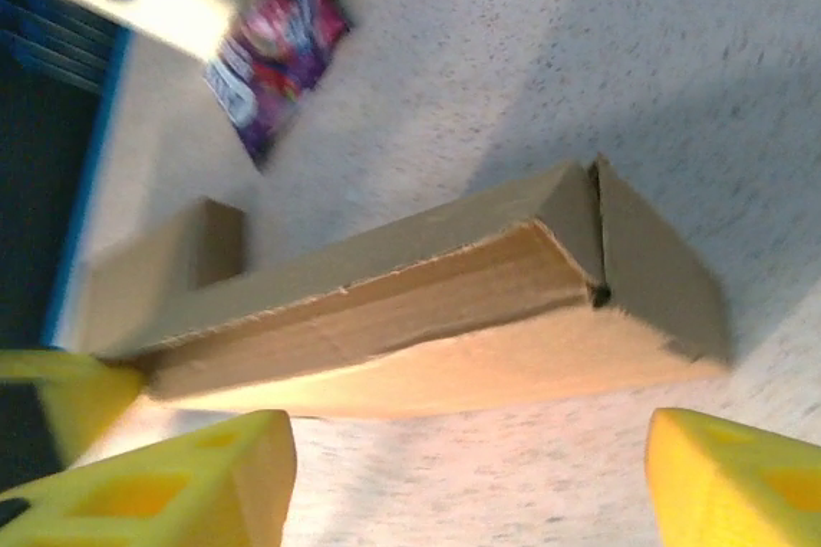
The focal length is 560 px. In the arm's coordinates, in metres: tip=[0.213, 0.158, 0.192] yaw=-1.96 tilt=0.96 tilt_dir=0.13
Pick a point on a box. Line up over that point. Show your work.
Box: at (547, 286)
Going straight down, the gripper lands at: (722, 427)
Offset right in the image ≈ -0.005 m
Offset up in the image ≈ 0.034 m
Image right, in the arm's axes = (cos(yaw), sin(yaw)) = (cos(-1.96), sin(-1.96)) = (-0.379, -0.925)
Image up, in the arm's axes = (-sin(yaw), cos(yaw)) = (0.925, -0.379)
Move = offset right * image right + offset up * image up = -0.005 * (-0.379, -0.925) + 0.034 * (0.925, -0.379) = (0.033, -0.008) m
Goal = tip + move = (0.213, 0.158) + (0.033, -0.008) = (0.246, 0.150) m
Distance to move = sqrt(0.033^2 + (-0.008)^2) = 0.034 m
Lined up before the move (within 0.02 m)? 0.034 >= 0.02, so no
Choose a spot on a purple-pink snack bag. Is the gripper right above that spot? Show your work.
Purple-pink snack bag: at (276, 49)
Going straight down, the gripper lands at: (722, 427)
Offset right in the image ≈ -0.293 m
Offset up in the image ≈ 0.295 m
Image right, in the arm's axes = (cos(yaw), sin(yaw)) = (cos(-1.96), sin(-1.96)) = (-0.379, -0.925)
Image up, in the arm's axes = (-sin(yaw), cos(yaw)) = (0.925, -0.379)
Move = offset right * image right + offset up * image up = -0.293 * (-0.379, -0.925) + 0.295 * (0.925, -0.379) = (0.384, 0.159) m
Goal = tip + move = (0.213, 0.158) + (0.384, 0.159) = (0.597, 0.317) m
Distance to move = sqrt(0.384^2 + 0.159^2) = 0.416 m
Lined up (within 0.02 m)? 0.416 >= 0.02, so no
